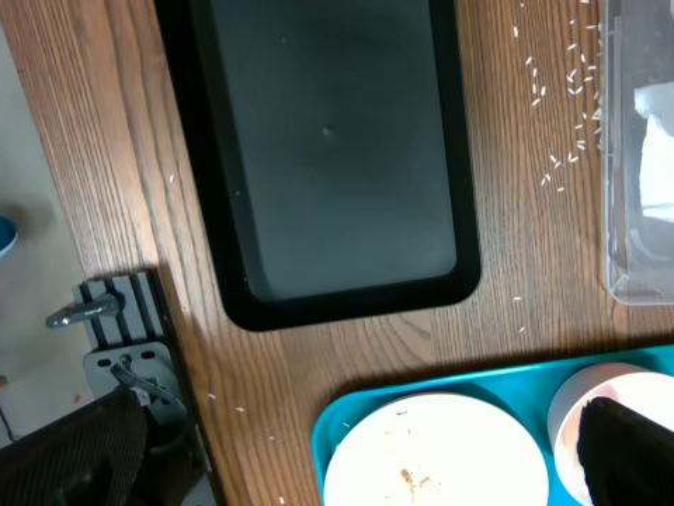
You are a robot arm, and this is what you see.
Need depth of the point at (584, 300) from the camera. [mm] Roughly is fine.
Approx. 356 mm

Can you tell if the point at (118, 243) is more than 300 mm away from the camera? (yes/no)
Yes

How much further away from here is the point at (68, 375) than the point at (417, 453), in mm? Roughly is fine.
Approx. 1012 mm

